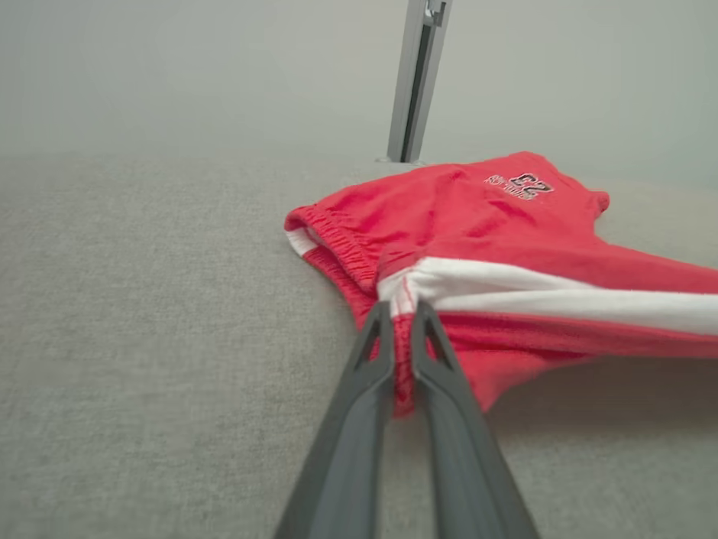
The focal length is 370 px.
In terms of depth, which comes first from the camera: the point at (x=676, y=249) or the point at (x=587, y=452)?
Answer:
the point at (x=587, y=452)
In terms of depth, which comes first from the camera: the point at (x=30, y=484) or the point at (x=283, y=306)?
Answer:
the point at (x=30, y=484)
In terms of depth, which comes first from the camera: the garment at pixel (x=502, y=224) or the point at (x=102, y=177)?
Answer:
the garment at pixel (x=502, y=224)
distance camera the point at (x=626, y=162)
Spell it out.
Answer:
thirty-two inches
What's the depth of the point at (x=695, y=176) in this frame? Spell it out.
Answer:
thirty-three inches
Estimate how far the garment at pixel (x=502, y=224) lies from the point at (x=283, y=306) in the physical scene. Spell it out.
Answer:
seven inches
